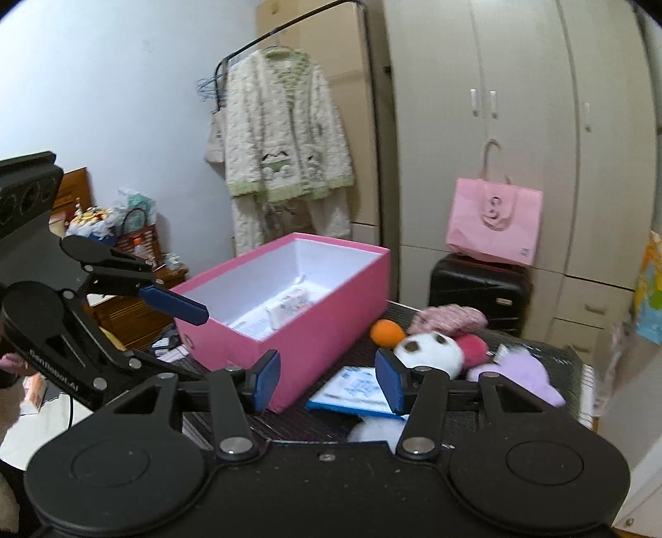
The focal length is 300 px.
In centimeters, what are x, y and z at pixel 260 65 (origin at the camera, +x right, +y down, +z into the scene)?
(-25.0, -84.7, 93.2)

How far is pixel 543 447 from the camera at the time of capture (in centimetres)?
4.6

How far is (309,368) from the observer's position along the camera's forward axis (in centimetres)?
36.6

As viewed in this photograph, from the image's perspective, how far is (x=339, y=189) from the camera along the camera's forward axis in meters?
1.388

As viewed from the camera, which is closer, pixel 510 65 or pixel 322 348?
pixel 322 348

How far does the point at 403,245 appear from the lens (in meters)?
1.269

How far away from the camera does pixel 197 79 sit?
1.296m

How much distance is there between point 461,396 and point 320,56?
5.272 feet

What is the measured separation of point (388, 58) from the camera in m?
1.146

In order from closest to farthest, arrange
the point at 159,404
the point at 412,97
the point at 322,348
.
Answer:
the point at 159,404 → the point at 322,348 → the point at 412,97

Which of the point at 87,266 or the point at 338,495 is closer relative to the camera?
the point at 338,495

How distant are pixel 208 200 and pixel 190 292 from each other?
4.450 feet

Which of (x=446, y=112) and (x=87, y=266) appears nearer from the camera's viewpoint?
(x=87, y=266)

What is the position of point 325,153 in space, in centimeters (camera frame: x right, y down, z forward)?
(-0.4, -57.4, 123.2)

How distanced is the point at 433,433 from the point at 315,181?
1.274m

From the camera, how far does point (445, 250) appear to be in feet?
3.814

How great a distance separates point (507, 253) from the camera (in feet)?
2.861

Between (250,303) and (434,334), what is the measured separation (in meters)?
0.323

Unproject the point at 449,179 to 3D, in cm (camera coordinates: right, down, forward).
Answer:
(46.1, -40.3, 103.7)

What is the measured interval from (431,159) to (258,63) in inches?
29.87

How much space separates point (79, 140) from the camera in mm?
972

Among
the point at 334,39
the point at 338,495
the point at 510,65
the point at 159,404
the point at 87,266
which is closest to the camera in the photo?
the point at 338,495

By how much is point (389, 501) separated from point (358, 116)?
1.446 metres
